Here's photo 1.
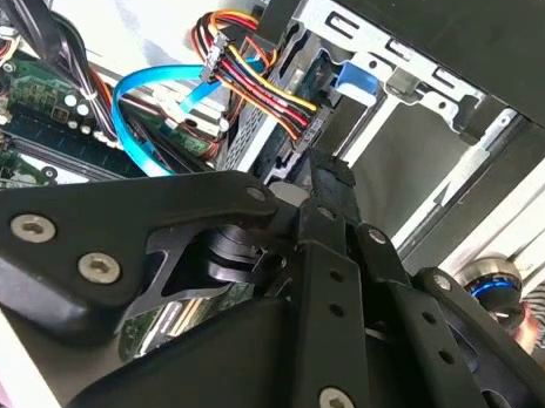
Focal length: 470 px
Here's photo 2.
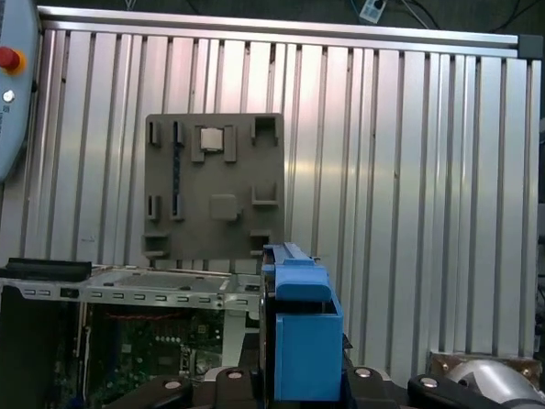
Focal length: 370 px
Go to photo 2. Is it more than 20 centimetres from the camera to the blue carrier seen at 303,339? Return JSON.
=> {"value": false}
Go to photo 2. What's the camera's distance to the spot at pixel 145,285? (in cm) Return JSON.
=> {"value_cm": 39.0}
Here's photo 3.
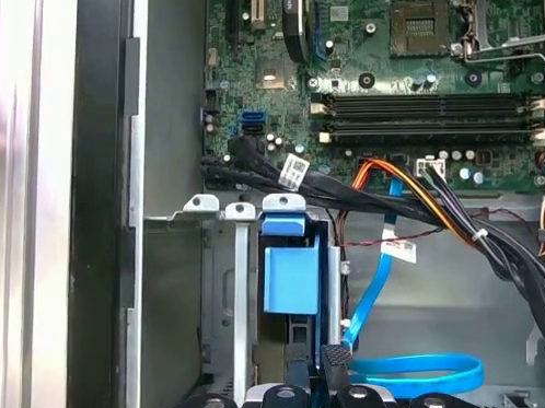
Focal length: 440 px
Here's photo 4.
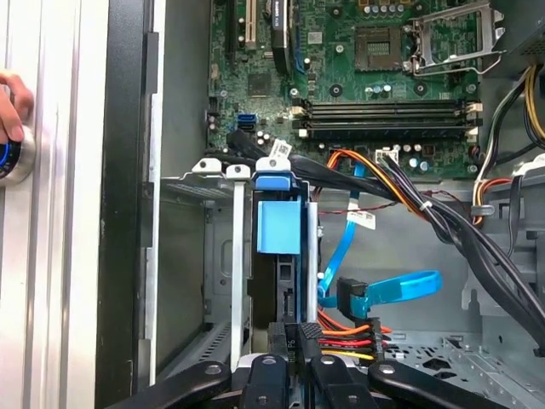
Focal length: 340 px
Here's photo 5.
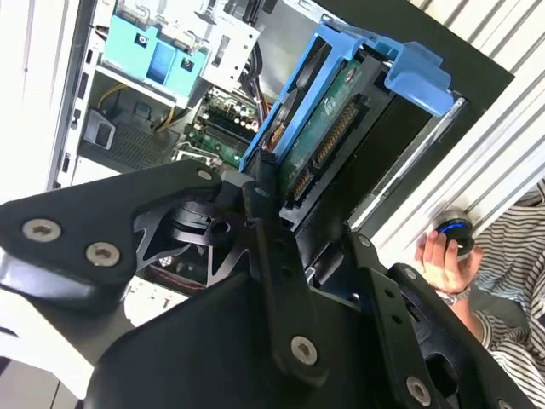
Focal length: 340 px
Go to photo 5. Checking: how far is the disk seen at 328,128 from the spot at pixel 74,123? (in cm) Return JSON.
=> {"value_cm": 30.5}
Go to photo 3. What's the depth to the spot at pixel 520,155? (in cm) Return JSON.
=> {"value_cm": 29.3}
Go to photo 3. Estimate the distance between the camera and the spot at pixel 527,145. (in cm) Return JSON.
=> {"value_cm": 29.2}
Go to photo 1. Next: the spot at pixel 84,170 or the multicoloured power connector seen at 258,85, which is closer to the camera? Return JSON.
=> {"value": "multicoloured power connector seen at 258,85"}
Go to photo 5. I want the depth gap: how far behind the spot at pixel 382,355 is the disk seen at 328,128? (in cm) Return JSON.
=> {"value_cm": 5.2}
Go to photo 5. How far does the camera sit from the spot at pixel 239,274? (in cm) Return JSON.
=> {"value_cm": 8.5}
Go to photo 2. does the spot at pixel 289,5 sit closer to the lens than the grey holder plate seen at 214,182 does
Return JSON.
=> {"value": false}
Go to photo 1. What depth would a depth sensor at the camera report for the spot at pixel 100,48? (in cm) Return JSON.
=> {"value_cm": 33.1}
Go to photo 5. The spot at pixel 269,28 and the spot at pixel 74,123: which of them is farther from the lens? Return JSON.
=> {"value": "spot at pixel 269,28"}
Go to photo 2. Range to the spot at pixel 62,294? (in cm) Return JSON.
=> {"value_cm": 36.4}
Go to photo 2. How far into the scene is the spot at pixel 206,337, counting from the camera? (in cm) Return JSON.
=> {"value_cm": 51.3}
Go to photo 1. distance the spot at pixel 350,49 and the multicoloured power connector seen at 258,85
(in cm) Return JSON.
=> {"value_cm": 4.1}
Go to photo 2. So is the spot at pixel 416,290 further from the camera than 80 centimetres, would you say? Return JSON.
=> {"value": false}
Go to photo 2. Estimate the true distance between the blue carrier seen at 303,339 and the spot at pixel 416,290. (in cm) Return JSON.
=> {"value_cm": 48.7}
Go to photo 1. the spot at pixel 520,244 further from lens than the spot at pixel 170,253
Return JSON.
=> {"value": true}
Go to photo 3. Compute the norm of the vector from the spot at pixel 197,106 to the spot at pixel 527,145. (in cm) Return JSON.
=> {"value_cm": 23.1}
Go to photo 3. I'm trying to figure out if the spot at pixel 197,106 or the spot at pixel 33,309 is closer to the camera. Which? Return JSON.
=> {"value": "spot at pixel 197,106"}
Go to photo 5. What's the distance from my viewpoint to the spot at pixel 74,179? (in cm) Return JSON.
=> {"value_cm": 38.2}
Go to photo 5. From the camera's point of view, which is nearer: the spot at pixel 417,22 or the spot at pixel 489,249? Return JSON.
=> {"value": "spot at pixel 417,22"}
